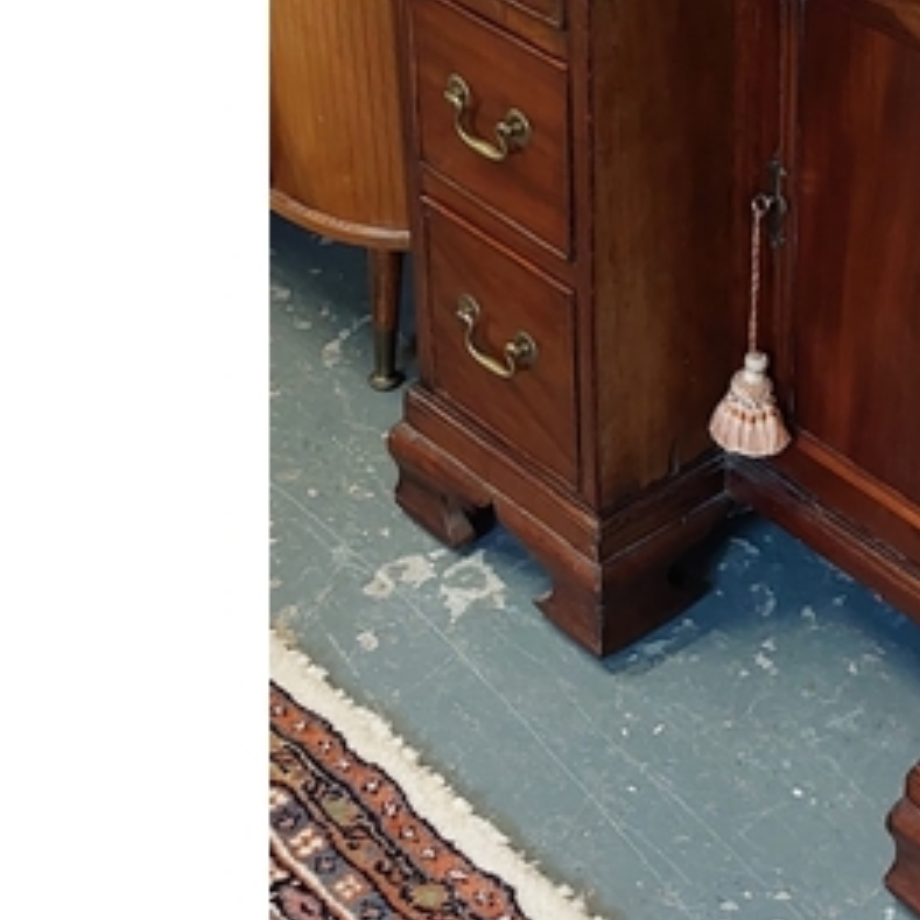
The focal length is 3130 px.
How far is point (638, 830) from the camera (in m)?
2.155
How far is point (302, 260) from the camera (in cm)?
284.4
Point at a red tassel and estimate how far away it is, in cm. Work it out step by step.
Pixel: (750, 383)
Opposite edges: (750, 456), (760, 194)
Size in pixels = sqrt((760 - 750)**2 + (456 - 194)**2) = 262 px
Real size ~ 19.1 cm
Depth = focal length * real size / size in pixels = 3130 * 19.1 / 262 = 228.2 cm
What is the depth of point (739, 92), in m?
2.194
